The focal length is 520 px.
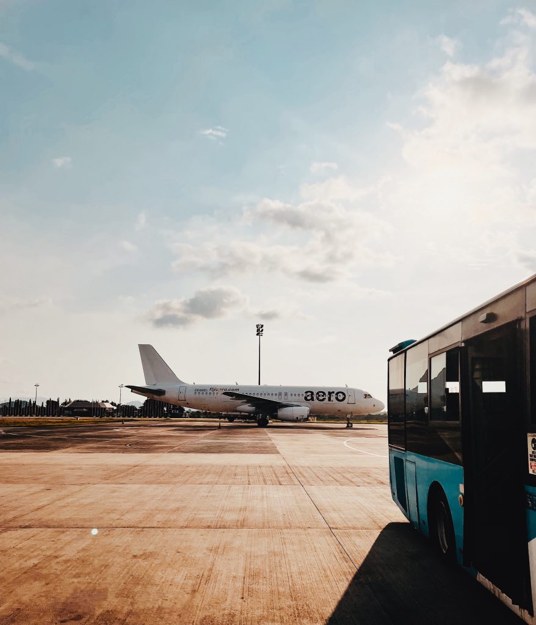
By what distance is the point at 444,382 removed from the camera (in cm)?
645

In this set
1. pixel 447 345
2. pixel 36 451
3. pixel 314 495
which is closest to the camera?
pixel 447 345

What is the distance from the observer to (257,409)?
157 ft

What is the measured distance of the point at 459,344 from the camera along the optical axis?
6004mm

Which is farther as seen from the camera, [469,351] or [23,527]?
[23,527]

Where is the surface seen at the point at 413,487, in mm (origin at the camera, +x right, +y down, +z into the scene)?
(2200, 2643, 7797)

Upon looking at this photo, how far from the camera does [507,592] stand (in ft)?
15.1

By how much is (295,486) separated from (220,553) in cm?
619

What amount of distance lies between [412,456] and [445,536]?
1.40 m

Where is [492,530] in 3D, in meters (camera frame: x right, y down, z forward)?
(2.10, 2.04, 4.83)

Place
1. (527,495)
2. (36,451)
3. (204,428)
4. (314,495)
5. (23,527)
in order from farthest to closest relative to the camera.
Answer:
(204,428) > (36,451) > (314,495) > (23,527) > (527,495)

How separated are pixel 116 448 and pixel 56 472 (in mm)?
8217

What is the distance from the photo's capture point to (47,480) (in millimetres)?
13094

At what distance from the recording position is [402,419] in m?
8.64

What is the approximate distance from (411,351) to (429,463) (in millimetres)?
2005

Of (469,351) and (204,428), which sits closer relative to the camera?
(469,351)

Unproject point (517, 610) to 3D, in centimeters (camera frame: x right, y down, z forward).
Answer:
(224, 267, 463)

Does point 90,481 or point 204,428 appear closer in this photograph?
point 90,481

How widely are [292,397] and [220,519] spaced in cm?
3947

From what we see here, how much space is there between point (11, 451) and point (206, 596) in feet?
59.5

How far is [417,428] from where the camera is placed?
7535 mm

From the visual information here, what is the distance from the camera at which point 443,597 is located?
5.60m

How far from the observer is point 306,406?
48.1m
